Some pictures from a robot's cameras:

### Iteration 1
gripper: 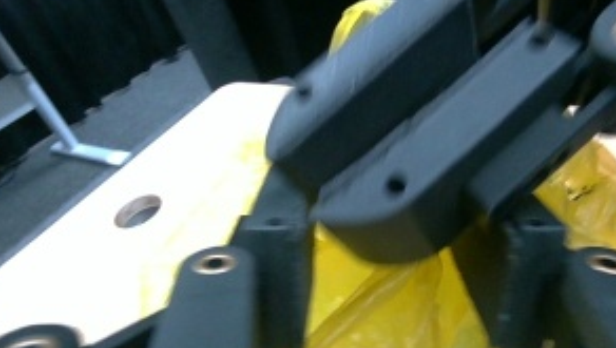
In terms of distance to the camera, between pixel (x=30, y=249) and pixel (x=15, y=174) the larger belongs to pixel (x=15, y=174).
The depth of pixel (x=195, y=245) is 40.6 cm.
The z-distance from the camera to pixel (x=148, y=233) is 43.5 cm.

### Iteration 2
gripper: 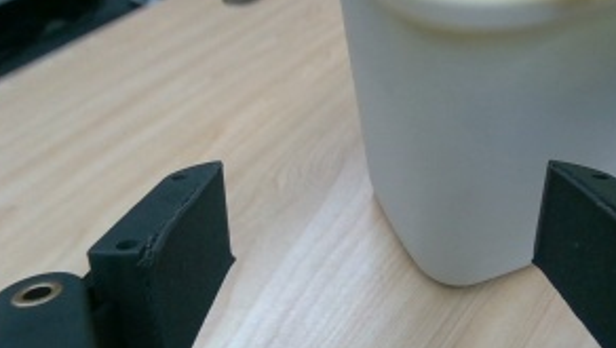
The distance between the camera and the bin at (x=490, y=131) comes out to 15.0 cm.
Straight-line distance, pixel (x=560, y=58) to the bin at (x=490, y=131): 3.1 cm.
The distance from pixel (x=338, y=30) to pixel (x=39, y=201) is 27.6 cm.
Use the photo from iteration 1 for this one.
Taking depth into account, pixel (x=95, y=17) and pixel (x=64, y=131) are 62.8 cm apart.
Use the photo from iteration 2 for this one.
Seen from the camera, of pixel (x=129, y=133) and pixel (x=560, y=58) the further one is pixel (x=129, y=133).
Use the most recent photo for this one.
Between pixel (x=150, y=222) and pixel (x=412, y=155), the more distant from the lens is pixel (x=412, y=155).
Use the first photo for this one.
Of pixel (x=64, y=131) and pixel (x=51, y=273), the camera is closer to pixel (x=51, y=273).
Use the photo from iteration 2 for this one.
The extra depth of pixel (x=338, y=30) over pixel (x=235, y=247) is 15.5 cm.
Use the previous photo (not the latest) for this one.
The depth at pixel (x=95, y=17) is 226.5 cm.
